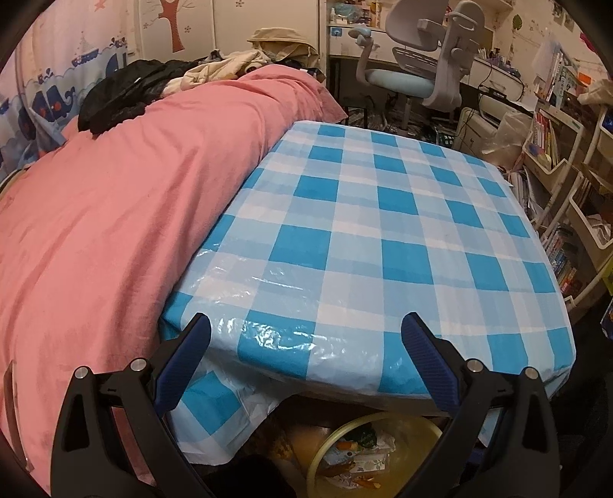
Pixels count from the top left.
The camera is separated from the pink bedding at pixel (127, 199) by twenty-two centimetres.
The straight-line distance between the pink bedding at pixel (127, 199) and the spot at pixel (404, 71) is ninety centimetres.
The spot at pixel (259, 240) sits twenty-five centimetres from the camera.
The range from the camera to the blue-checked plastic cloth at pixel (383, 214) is twenty-eight centimetres.
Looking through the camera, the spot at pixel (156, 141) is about thirty-seven centimetres away.
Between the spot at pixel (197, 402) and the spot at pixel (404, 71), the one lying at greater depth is the spot at pixel (404, 71).
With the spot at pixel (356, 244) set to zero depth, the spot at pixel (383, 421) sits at ten centimetres.
